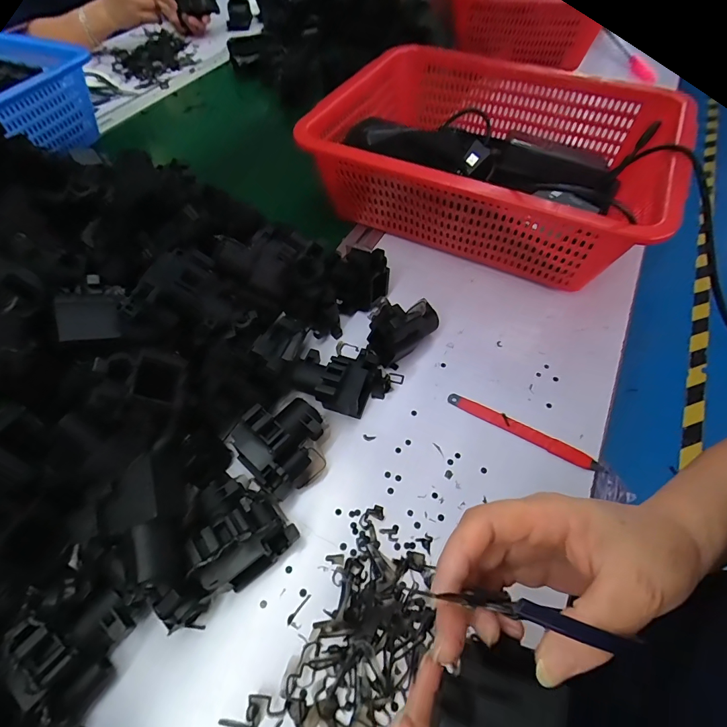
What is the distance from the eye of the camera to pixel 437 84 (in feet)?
1.769

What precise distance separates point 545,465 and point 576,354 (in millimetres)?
133

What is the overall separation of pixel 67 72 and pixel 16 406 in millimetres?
551

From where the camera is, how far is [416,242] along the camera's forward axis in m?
0.485

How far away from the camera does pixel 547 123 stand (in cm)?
49.9

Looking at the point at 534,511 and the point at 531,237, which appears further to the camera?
the point at 531,237

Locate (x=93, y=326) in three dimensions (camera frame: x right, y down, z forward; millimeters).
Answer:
(-199, -27, 290)

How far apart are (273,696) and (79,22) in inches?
46.23

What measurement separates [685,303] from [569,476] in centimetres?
138.2

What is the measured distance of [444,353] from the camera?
405mm

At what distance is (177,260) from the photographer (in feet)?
1.019

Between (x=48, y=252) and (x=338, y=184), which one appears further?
(x=338, y=184)

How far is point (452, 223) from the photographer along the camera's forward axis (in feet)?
1.385

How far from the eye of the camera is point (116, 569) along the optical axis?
0.250 meters

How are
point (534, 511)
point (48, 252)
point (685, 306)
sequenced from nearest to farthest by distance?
1. point (534, 511)
2. point (48, 252)
3. point (685, 306)

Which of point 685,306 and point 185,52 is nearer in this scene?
point 185,52

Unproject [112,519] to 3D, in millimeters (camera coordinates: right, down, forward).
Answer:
(-149, 92, 233)

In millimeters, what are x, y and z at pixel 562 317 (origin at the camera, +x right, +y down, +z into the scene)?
(218, -50, 431)

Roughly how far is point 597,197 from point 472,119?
19.2 cm

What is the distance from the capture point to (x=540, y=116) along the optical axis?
499 millimetres

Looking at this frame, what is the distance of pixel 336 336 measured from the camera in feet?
1.362

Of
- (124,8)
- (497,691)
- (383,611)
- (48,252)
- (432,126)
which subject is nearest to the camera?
(497,691)

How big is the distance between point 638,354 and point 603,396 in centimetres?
104.9
